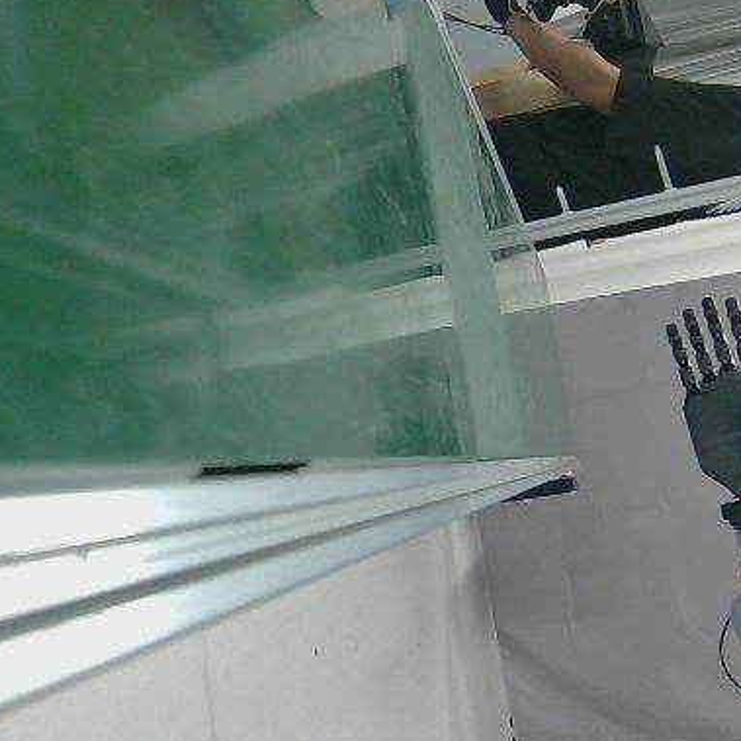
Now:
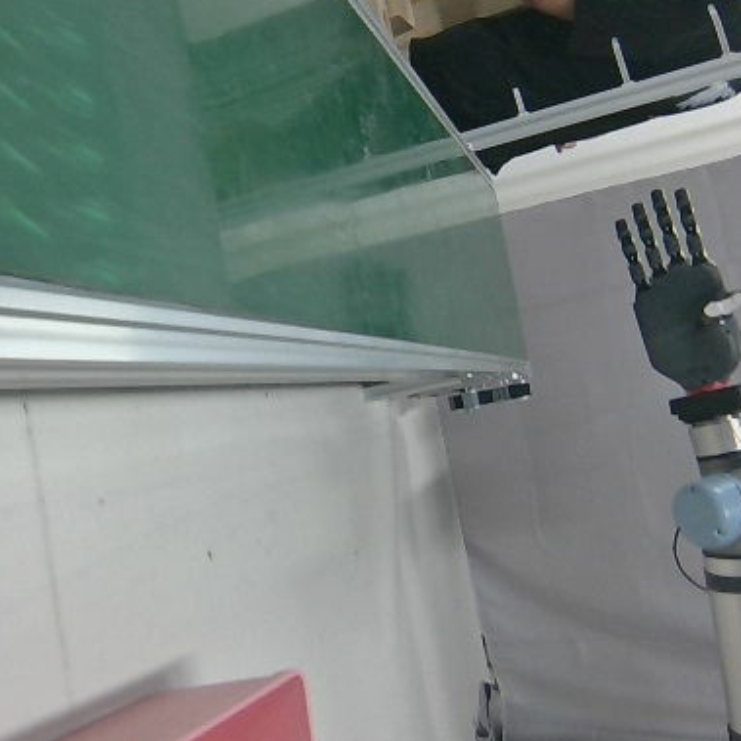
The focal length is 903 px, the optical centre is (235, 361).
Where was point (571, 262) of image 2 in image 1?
[611, 360]
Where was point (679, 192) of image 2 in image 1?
[729, 301]
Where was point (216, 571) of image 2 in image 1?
[320, 668]
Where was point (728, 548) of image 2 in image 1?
out of view
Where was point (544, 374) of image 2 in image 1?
[581, 467]
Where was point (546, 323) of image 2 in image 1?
[584, 417]
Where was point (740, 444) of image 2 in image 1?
out of view
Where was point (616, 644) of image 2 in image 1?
out of view
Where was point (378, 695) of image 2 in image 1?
out of view
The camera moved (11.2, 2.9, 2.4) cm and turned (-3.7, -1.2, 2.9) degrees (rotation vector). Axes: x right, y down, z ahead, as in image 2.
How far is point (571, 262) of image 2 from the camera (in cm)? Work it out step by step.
Match in image 1: (611, 360)
Lens distortion: small
With the camera's turn undone = (611, 360) rotated by (3.7, 1.2, -2.9) degrees = (632, 282)
Parallax in x = 632 − 571 = 61 px
Pixels from centre = 632 − 235 = 397 px
Depth = (focal length × move right − pixels from centre × move ahead) / parallax = (903 × 11.2 − 397 × 2.4) / 61 = (10113.6 − 952.8) / 61 = 9160.8 / 61 = 150.2 cm
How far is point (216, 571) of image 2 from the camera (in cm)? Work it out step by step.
Match in image 1: (320, 668)
Lens distortion: small
With the camera's turn undone = (320, 668) rotated by (3.7, 1.2, -2.9) degrees = (351, 600)
Parallax in x = 351 − 216 = 135 px
Pixels from centre = 351 − 235 = 116 px
Depth = (focal length × move right − pixels from centre × move ahead) / parallax = (903 × 11.2 − 116 × 2.4) / 135 = (10113.6 − 278.4) / 135 = 9835.2 / 135 = 72.9 cm
